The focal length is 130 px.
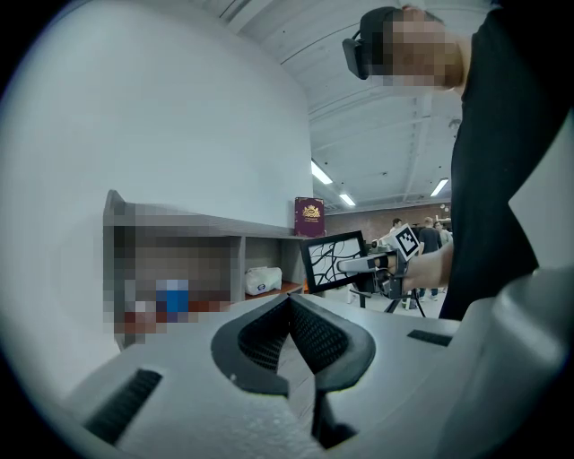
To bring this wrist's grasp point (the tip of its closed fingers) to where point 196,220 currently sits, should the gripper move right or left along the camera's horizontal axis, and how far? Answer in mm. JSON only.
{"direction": "left", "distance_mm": 281}

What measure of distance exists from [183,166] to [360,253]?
1.842 ft

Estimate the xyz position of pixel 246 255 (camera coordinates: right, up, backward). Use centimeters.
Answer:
(-15.9, -11.1, -51.5)

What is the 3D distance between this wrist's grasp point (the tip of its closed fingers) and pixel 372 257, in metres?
0.22

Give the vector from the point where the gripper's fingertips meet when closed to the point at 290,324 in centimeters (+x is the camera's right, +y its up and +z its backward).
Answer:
(-0.5, -2.7, 1.2)

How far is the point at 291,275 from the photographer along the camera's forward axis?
2.027 feet

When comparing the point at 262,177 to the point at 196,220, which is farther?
the point at 262,177

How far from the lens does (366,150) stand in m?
2.15

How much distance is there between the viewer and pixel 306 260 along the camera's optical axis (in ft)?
0.93

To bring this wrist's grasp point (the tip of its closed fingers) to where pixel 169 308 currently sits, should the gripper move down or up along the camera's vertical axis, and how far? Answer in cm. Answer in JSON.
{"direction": "down", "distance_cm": 13.7}

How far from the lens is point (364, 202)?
461.6 cm

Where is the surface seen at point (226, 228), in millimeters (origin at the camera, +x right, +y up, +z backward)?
(-207, -1, -442)

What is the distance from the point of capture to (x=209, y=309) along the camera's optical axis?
30.5 centimetres

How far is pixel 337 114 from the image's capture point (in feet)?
4.78

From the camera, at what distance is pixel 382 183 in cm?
325.6

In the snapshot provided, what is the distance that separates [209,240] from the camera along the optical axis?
41.1cm

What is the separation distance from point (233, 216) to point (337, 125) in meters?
2.11

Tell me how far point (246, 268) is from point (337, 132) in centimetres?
230.0

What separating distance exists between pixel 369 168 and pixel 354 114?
163.6 cm

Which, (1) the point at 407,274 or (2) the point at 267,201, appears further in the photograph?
(2) the point at 267,201

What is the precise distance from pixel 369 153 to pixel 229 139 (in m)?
2.79

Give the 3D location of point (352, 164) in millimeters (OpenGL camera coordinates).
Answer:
(1461, 1401, -2656)

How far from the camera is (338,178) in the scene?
3.32 meters

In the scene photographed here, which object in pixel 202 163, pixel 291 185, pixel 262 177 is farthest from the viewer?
pixel 291 185

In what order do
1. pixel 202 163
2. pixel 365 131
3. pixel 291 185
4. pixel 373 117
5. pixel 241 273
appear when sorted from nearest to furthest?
pixel 241 273 < pixel 202 163 < pixel 291 185 < pixel 373 117 < pixel 365 131

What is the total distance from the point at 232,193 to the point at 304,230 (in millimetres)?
406

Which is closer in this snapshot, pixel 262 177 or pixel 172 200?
pixel 172 200
